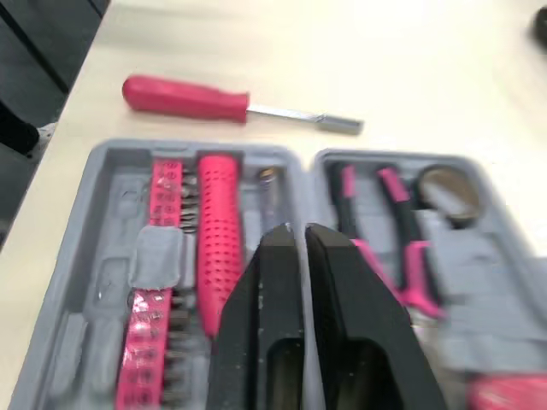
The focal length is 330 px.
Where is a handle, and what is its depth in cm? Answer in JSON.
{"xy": [155, 94], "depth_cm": 22.3}
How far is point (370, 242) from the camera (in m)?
0.192
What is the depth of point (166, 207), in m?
0.172
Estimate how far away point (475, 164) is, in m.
0.231
